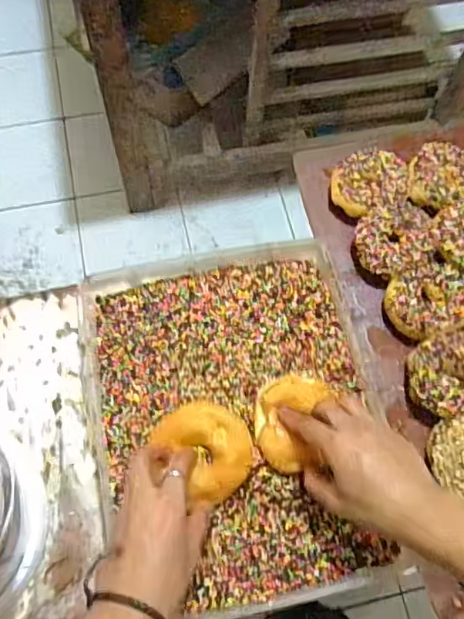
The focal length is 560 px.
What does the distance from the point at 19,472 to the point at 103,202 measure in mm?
1211

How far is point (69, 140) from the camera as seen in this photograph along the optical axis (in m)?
1.987

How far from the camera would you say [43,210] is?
5.467ft

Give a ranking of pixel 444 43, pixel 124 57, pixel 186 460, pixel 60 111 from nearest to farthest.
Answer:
pixel 186 460 < pixel 124 57 < pixel 444 43 < pixel 60 111

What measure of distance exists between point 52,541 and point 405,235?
1.704ft

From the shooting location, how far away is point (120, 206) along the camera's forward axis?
1678 millimetres

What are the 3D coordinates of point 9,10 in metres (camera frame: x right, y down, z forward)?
(-0.849, -1.144, 2.145)

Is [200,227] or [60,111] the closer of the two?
[200,227]

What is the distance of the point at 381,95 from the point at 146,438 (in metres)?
1.322

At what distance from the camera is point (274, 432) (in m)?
0.540

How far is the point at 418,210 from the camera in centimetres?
68.5

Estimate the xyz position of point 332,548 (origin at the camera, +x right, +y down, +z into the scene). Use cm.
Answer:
(9.6, 22.6, 52.6)

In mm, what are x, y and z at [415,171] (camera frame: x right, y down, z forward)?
(236, -177, 710)

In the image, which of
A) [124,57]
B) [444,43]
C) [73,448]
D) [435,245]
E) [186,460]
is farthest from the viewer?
[444,43]

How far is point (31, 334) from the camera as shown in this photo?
0.651 m

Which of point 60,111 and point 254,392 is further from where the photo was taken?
point 60,111

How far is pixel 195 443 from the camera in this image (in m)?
0.533

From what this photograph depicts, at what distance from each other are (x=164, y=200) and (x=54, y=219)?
336 mm

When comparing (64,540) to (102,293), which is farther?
(102,293)

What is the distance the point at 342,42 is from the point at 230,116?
1.121 feet

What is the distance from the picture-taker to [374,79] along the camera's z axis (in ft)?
4.968

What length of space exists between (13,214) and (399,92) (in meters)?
1.169

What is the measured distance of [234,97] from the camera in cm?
141.4
